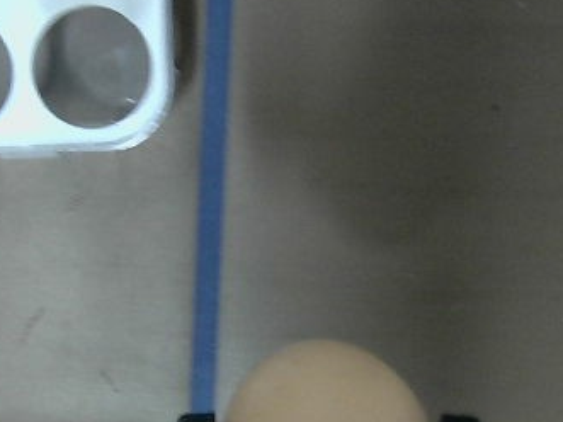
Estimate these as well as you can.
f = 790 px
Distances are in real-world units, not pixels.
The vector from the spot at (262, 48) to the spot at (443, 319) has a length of 124 millimeters.
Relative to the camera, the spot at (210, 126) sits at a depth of 289 millimeters.
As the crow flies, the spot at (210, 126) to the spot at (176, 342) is 86 millimeters.
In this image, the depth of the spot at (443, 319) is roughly 306 millimeters.
